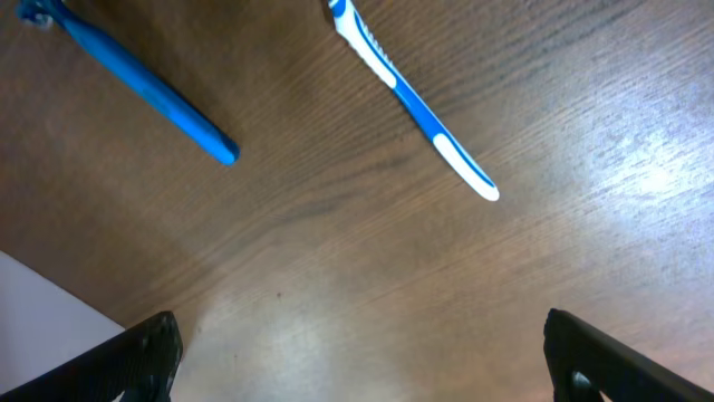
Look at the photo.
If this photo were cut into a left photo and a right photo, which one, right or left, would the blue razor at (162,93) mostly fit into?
left
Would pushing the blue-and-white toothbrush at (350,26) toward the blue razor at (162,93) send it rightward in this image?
no
